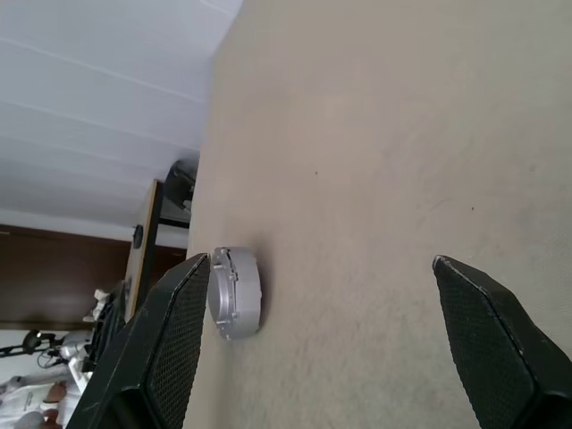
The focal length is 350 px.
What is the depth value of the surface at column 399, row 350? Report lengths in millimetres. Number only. 180
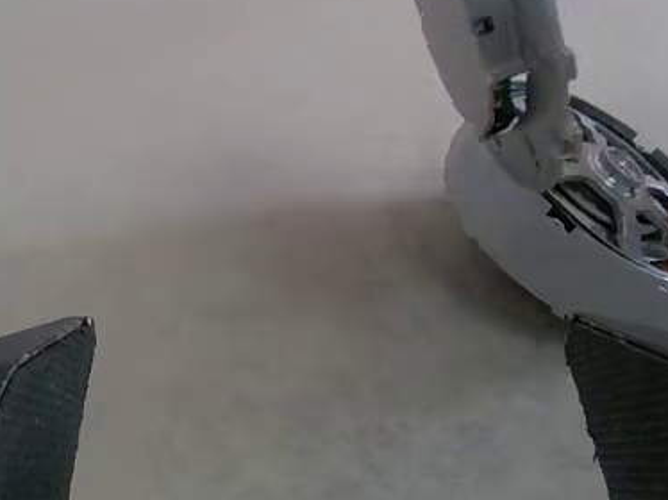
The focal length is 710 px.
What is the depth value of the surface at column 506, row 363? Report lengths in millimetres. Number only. 217
